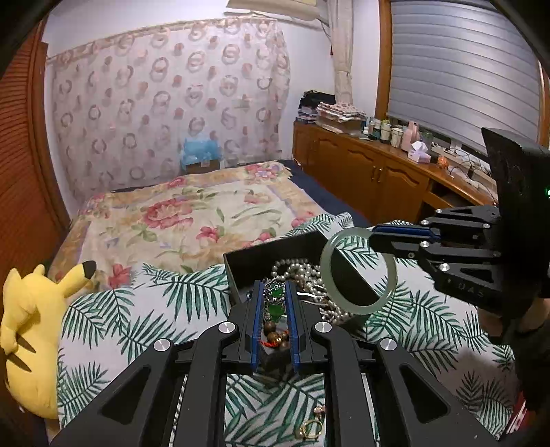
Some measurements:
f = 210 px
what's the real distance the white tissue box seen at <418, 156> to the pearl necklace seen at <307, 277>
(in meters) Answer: 1.268 m
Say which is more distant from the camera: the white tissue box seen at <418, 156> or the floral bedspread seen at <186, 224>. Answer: the white tissue box
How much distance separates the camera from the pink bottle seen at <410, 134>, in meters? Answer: 1.138 m
